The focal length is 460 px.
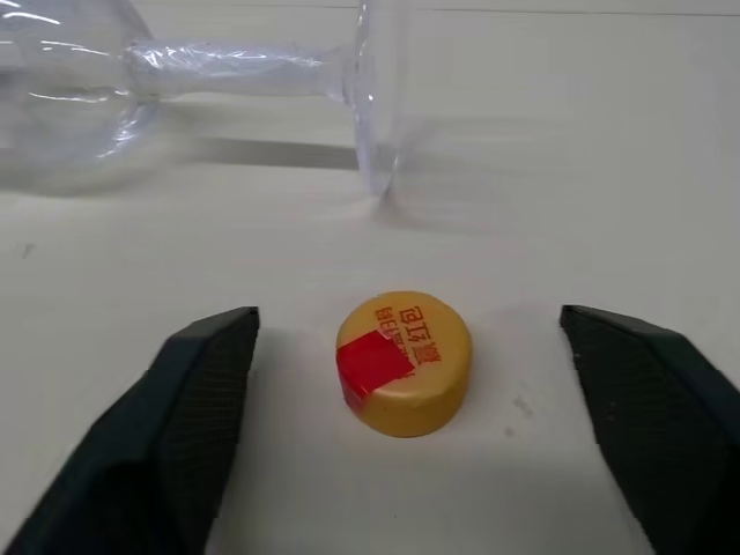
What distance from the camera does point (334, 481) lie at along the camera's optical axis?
91 millimetres

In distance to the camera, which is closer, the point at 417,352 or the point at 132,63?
the point at 417,352

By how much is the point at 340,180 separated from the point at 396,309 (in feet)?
0.222

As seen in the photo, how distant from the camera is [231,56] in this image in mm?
129

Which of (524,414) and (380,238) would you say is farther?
(380,238)

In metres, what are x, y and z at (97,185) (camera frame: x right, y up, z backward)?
(-0.088, 0.030, -0.149)

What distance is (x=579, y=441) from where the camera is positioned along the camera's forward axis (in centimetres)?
9.2

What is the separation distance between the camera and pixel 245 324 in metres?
0.085

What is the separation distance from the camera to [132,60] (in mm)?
132

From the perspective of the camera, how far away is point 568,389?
0.098 m

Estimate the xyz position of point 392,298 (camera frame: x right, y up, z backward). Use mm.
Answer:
(6, -4, -97)

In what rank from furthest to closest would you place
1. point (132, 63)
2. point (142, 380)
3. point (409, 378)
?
point (132, 63)
point (409, 378)
point (142, 380)

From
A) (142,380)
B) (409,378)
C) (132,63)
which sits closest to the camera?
(142,380)

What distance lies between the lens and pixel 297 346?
0.108m

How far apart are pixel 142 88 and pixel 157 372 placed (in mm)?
112

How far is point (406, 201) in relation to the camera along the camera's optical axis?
144 mm

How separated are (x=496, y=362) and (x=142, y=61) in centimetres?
12.7

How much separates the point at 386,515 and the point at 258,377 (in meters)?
0.039

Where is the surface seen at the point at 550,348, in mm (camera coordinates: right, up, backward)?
(42, -16, -104)

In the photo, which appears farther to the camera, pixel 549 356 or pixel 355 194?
pixel 355 194

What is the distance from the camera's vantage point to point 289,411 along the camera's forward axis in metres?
0.099

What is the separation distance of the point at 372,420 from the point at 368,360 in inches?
0.49
